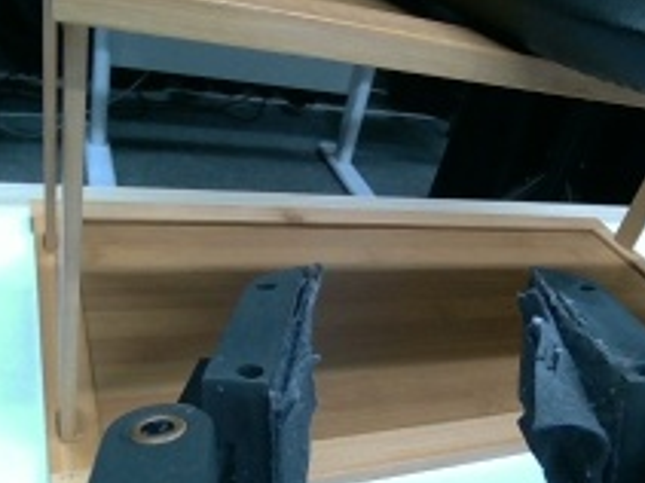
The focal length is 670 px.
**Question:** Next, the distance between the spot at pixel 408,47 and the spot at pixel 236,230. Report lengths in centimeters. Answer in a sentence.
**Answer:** The actual distance between the spot at pixel 408,47 and the spot at pixel 236,230 is close to 27.7 cm.

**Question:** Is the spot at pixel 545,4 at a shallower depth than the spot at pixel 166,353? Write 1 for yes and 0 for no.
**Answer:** 1

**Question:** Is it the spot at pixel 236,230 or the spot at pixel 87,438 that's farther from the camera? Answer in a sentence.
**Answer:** Out of the spot at pixel 236,230 and the spot at pixel 87,438, the one further from the camera is the spot at pixel 236,230.

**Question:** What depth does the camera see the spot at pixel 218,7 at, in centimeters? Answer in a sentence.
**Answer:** Measured from the camera, the spot at pixel 218,7 is 15.6 cm away.

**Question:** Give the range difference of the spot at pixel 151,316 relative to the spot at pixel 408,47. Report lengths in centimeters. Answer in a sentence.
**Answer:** From the viewpoint, the spot at pixel 151,316 is farther than the spot at pixel 408,47 by approximately 17.1 cm.

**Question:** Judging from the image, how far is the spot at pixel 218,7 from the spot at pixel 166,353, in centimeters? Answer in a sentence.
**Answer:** A straight line from the spot at pixel 218,7 to the spot at pixel 166,353 would be 20.9 cm long.

